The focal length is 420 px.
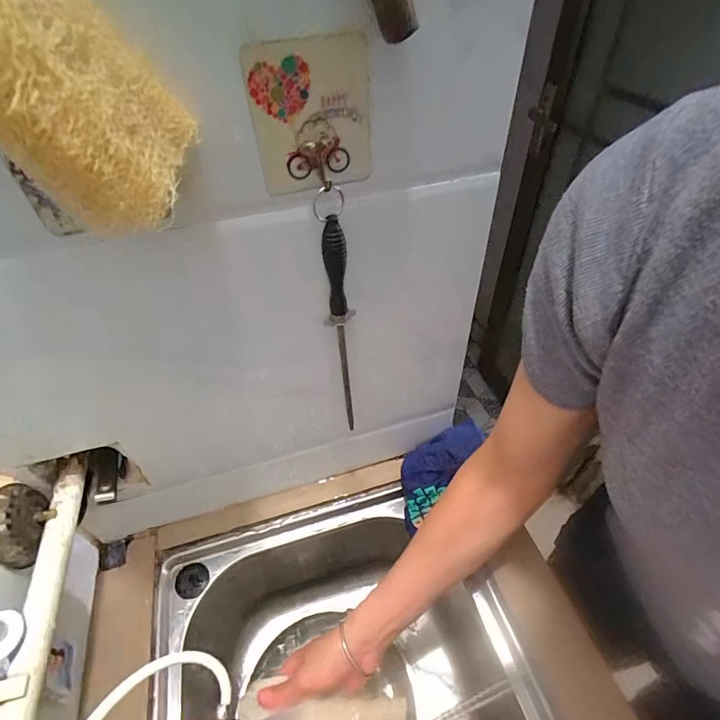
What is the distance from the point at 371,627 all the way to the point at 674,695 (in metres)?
0.33

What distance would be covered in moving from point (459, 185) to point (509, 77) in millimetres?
74

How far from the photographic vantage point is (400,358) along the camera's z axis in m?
0.45

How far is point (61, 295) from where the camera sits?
291mm

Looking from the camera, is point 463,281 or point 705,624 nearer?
point 705,624

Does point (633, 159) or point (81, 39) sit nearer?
point (81, 39)

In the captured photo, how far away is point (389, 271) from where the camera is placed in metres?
0.37

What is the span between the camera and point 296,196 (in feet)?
0.98

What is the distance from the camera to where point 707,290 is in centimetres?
19.0

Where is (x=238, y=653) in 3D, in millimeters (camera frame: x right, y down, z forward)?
(-167, 401, 577)

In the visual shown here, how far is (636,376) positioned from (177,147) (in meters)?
0.28

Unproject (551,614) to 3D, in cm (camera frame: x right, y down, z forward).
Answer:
(19.2, 25.6, 42.5)

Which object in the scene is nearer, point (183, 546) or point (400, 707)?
point (400, 707)

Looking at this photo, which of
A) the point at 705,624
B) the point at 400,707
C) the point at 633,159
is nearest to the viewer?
the point at 633,159

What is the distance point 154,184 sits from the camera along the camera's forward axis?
0.20 metres

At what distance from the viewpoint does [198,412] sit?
1.384 feet

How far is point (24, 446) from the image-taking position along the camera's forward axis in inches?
14.97

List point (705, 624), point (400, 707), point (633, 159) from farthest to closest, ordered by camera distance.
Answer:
1. point (400, 707)
2. point (705, 624)
3. point (633, 159)

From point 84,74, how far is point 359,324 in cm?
26.5

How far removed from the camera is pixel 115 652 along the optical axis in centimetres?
45.7

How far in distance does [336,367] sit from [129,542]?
35.6 centimetres

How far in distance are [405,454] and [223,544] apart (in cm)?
26.1

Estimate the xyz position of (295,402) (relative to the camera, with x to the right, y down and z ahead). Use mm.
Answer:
(-69, 45, 450)
